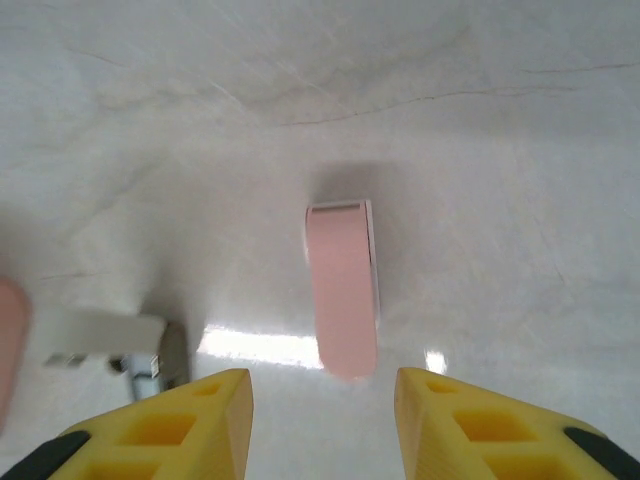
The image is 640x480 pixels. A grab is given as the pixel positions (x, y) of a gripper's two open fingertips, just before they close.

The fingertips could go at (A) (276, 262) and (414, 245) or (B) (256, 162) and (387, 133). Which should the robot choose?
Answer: A

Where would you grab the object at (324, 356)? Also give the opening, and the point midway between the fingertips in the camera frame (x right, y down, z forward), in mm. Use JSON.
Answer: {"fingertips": [[293, 277], [400, 267]], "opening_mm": 45, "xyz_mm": [13, 13, 166]}

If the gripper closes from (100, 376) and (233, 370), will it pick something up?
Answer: Yes

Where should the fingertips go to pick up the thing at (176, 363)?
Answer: [[95, 263], [125, 444]]

